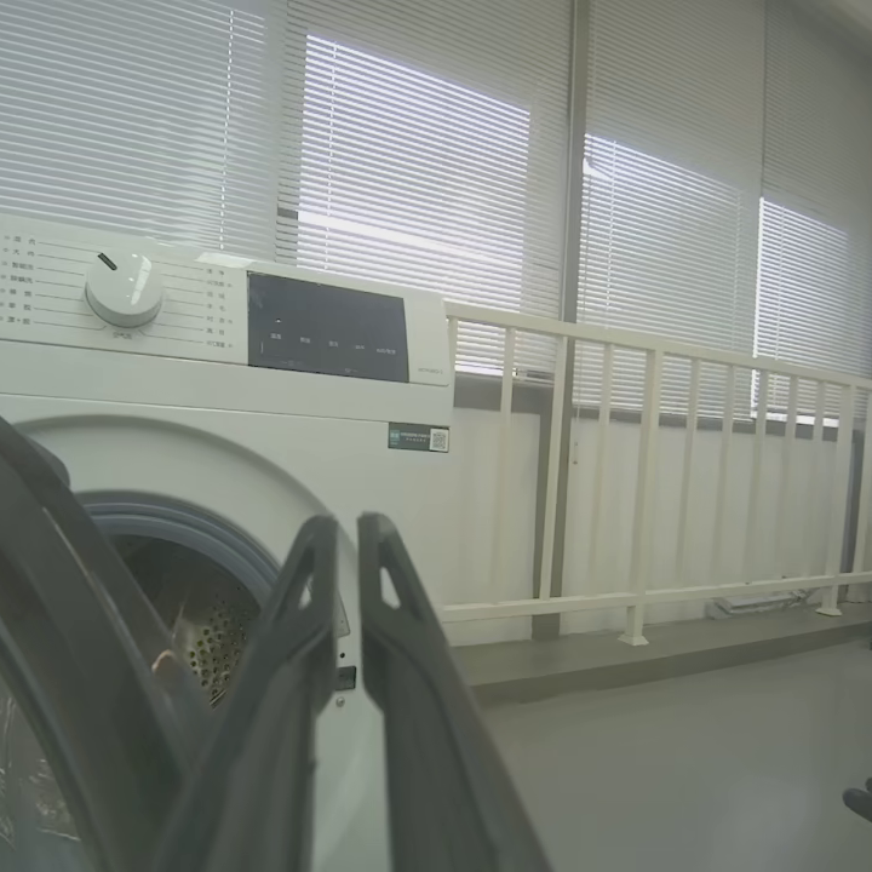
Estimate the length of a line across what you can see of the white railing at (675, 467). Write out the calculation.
Actual size ≈ 71.2 cm
Edge pixels: (660, 606), (689, 346)
Size in the image = √((689 - 660)² + (606 - 346)²) = 262 px
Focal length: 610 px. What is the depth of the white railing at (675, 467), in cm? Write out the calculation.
Distance = focal length · actual size / size in the image = 610 · 71.2 / 262 = 165.8 cm
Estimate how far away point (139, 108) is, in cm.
130.8
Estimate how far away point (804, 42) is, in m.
2.068
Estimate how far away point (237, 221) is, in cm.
140.5
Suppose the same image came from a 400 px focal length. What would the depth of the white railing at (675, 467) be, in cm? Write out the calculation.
Distance = focal length · actual size / size in the image = 400 · 71.2 / 262 = 108.7 cm
